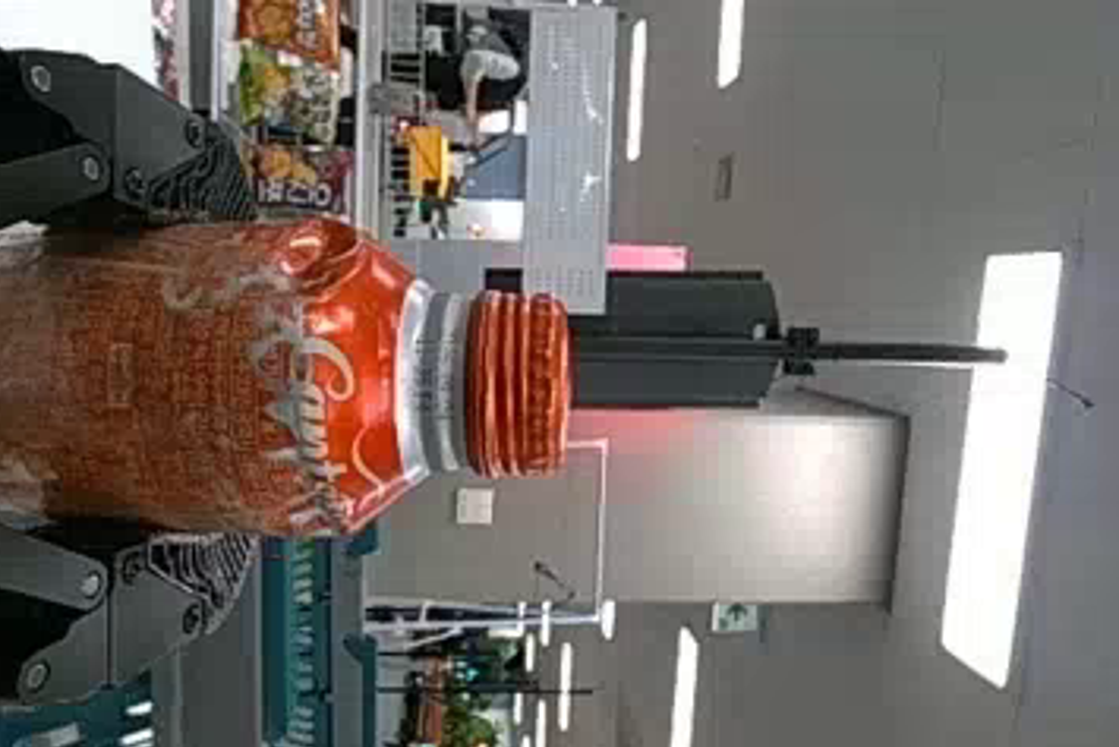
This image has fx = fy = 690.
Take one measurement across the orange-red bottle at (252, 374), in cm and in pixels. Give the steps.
Actual size ≈ 6.2 cm
Opposite edges: (252, 225), (252, 531)
Apparent size = 531 - 225 = 306 px
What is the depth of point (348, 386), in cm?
12.6
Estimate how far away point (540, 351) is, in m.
0.139
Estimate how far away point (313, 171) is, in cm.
148.1
